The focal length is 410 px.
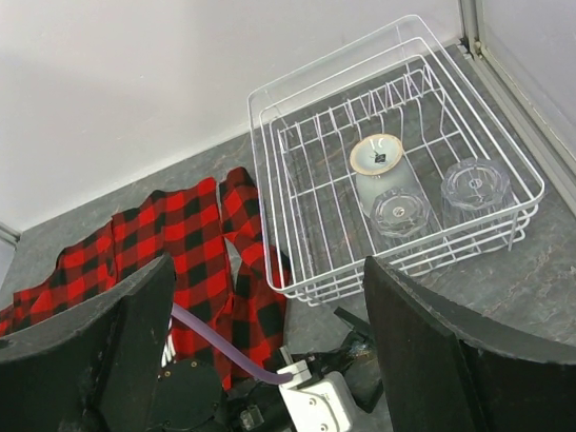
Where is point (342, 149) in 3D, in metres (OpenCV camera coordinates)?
(0.092, -0.113, 0.697)

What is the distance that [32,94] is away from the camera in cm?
77.7

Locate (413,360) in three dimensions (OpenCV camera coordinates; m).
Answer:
(0.030, 0.034, 0.099)

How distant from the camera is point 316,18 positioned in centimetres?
72.3

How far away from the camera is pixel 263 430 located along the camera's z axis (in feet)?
1.211

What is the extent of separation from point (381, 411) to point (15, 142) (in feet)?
2.900

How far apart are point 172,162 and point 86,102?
21.2 cm

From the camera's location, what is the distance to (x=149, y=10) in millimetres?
680

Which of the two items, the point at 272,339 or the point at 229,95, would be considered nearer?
the point at 272,339

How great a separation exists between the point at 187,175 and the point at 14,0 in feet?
1.374

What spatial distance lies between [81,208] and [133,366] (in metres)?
0.995

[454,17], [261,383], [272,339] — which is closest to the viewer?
[261,383]

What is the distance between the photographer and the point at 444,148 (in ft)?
2.012

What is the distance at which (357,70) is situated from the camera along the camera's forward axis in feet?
2.602

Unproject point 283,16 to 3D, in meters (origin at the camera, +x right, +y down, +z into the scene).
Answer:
(-0.008, -0.350, 0.713)

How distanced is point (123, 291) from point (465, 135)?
1.996 feet

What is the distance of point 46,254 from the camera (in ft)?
3.072

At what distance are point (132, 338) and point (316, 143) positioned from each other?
65.5 centimetres

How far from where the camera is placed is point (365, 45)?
0.770 m

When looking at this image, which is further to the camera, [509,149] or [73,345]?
[509,149]

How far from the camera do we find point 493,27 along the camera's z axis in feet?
2.248

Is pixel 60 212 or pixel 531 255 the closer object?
pixel 531 255

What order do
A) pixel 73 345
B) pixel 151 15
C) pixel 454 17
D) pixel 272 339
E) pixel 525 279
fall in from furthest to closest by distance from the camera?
pixel 454 17 > pixel 151 15 > pixel 272 339 > pixel 525 279 > pixel 73 345
